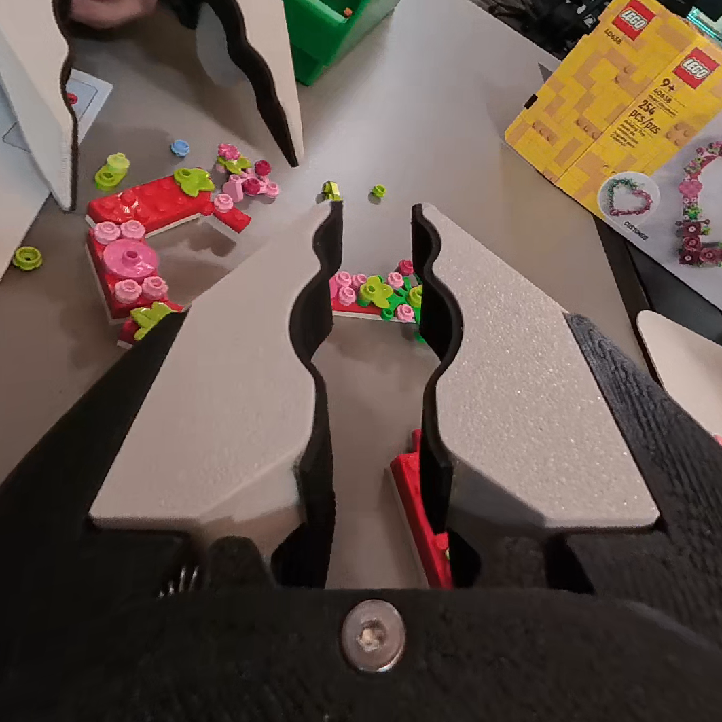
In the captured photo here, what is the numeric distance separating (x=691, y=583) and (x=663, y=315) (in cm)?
36.8

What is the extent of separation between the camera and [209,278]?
0.661 feet

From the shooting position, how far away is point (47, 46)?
156mm

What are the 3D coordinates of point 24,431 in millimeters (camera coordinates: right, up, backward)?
(-85, -15, -148)

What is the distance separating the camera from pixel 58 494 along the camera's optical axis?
72mm

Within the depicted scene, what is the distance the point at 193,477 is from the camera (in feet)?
0.241

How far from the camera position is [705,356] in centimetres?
36.2

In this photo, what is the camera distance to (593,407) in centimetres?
7.9

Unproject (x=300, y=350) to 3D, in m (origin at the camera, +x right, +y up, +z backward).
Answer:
(-0.011, 0.003, -0.100)

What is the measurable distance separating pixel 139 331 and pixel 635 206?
1.266 ft

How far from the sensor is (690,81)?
336mm

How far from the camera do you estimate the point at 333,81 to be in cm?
33.7

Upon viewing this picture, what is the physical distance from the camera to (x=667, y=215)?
40.1cm

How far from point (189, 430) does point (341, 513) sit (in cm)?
10.9

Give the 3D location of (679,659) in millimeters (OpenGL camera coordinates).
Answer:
(28, -25, -54)
